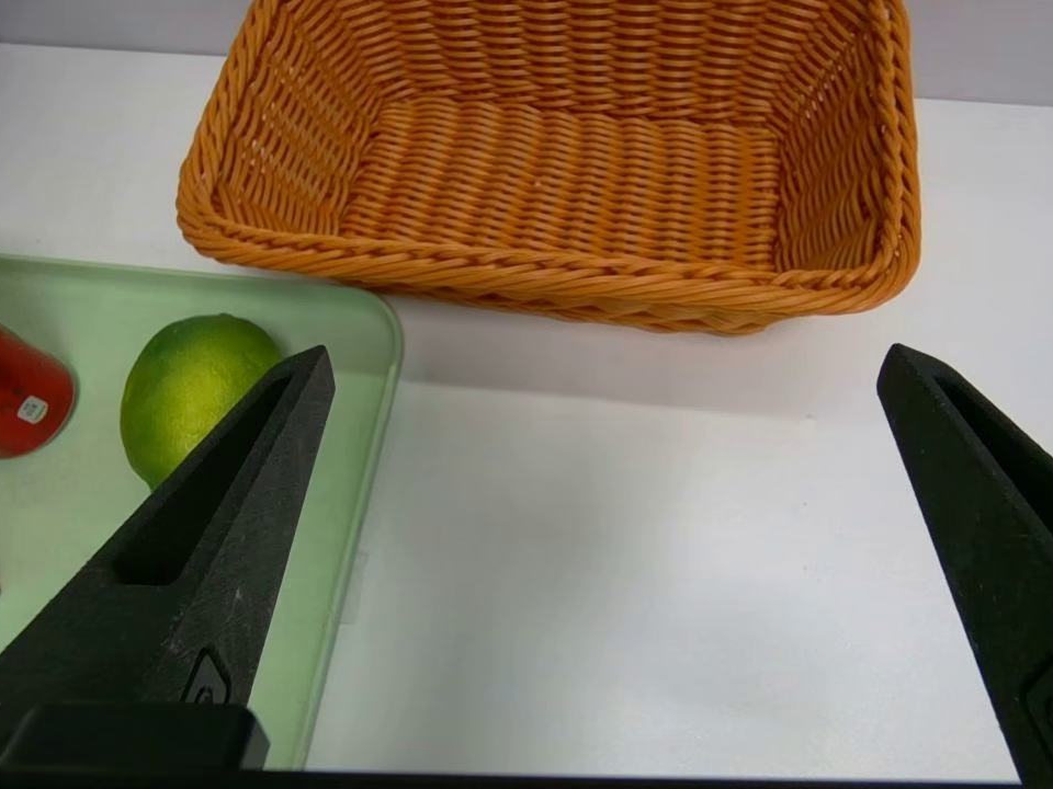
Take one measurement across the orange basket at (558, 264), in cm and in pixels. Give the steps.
Actual span ≈ 29.7 cm
Edge pixels: (181, 167), (917, 167)
Apparent span = 917 - 181 = 736 px
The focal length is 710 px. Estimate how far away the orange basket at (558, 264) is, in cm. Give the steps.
Distance = focal length × actual span / apparent span = 710 × 29.7 / 736 = 28.7 cm
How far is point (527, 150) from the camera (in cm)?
38.8
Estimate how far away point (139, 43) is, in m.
0.445
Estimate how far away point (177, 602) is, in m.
0.068
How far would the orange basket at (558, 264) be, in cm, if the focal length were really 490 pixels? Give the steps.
Distance = focal length × actual span / apparent span = 490 × 29.7 / 736 = 19.8 cm
